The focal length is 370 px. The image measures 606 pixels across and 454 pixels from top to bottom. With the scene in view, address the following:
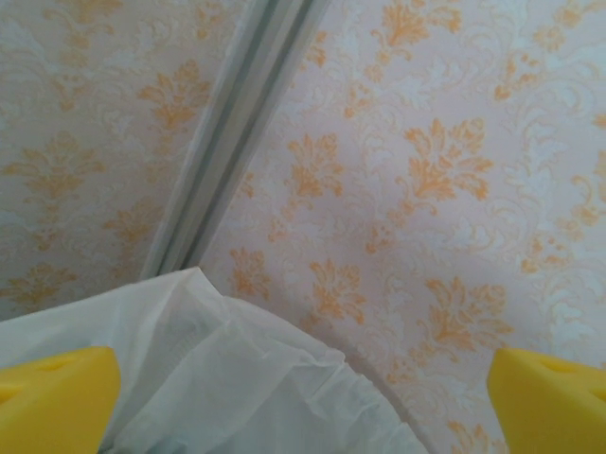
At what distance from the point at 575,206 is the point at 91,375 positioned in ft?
0.694

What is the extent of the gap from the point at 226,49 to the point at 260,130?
2.52 inches

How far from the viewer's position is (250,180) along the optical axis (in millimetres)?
321

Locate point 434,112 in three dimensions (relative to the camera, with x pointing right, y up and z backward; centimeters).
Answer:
(7.9, 6.8, -21.6)

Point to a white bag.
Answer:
(219, 379)

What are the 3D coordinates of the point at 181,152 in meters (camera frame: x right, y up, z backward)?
(-0.096, 0.061, -0.303)

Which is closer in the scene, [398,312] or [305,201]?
[398,312]

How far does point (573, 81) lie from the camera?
0.571ft

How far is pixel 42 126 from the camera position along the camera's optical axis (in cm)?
21.8

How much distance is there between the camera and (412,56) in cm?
21.9

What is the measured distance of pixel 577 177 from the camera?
0.586 feet

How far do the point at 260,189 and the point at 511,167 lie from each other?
187 millimetres

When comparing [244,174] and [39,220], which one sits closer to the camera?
[39,220]

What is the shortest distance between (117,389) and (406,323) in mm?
197

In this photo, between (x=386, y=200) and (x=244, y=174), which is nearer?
(x=386, y=200)

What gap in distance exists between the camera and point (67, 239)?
0.292 meters

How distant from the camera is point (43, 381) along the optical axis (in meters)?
0.072

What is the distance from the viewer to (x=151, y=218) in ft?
1.109
